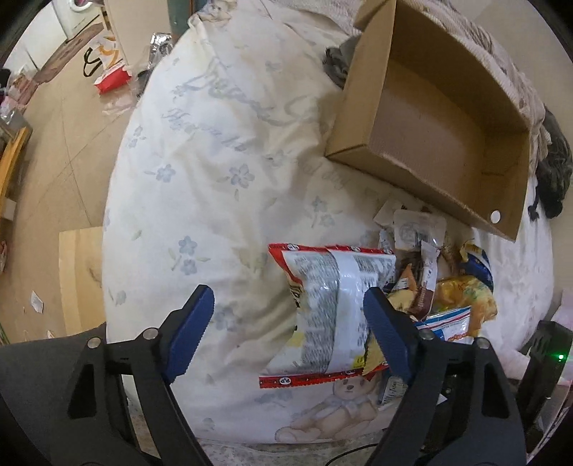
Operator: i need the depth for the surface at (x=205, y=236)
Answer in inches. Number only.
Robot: 7.0
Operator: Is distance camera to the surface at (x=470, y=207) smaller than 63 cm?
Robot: Yes
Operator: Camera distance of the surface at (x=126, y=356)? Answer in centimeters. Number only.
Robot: 5.1
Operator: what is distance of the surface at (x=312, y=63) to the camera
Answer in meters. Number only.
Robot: 0.251
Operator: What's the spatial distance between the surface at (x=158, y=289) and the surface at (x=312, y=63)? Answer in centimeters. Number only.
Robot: 33.8
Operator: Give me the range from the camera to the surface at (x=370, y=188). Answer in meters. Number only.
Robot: 0.224
